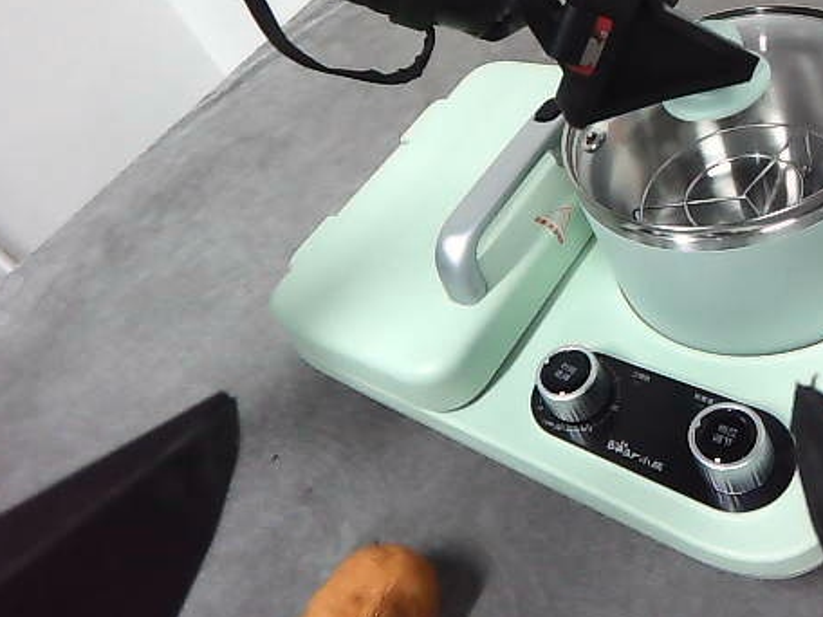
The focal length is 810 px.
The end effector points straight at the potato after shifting 2.8 in left and 9.3 in down.
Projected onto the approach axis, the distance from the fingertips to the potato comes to 7.4 in.
